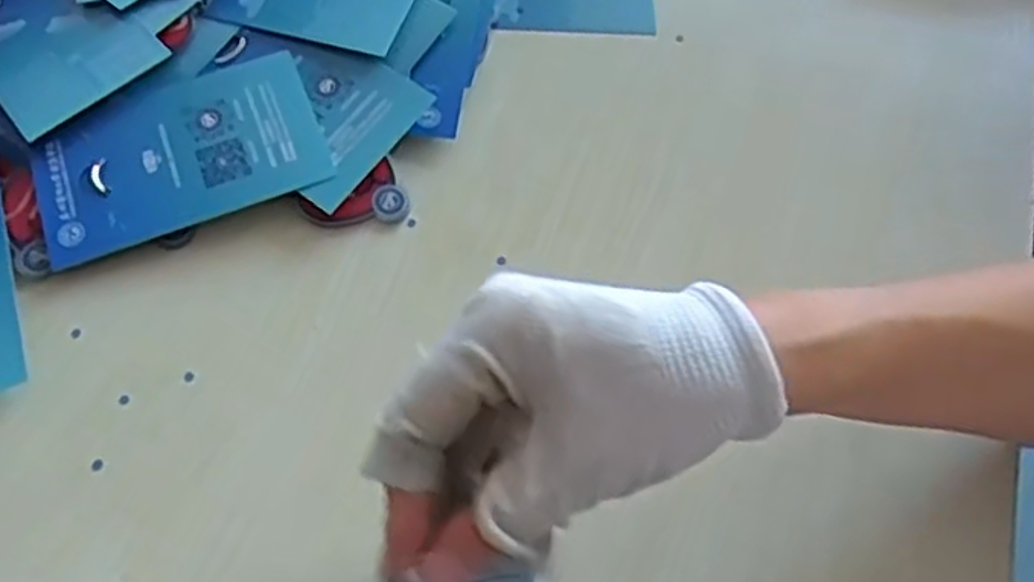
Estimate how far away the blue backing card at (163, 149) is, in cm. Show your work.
Edges: (37, 205), (313, 110)
Real span: about 14.0 cm
Span in the image = sqrt((313 - 37)^2 + (205 - 110)^2) = 292 px
Focal length: about 950 px
Distance = focal length * real span / span in the image = 950 * 14.0 / 292 = 45.5 cm
